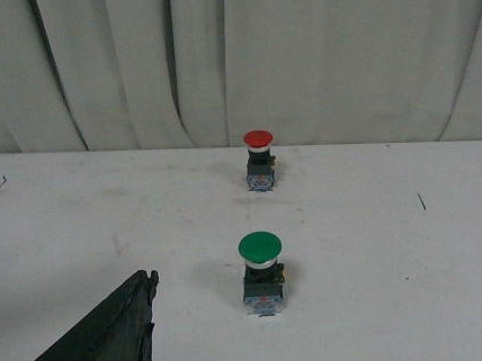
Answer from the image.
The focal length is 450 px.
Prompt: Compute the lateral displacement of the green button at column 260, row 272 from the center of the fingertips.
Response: Left by 1.1 in

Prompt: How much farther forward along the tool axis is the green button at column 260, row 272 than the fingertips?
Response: Approx. 8.7 in

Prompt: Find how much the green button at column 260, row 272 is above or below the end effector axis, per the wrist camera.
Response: Down by 8.0 in

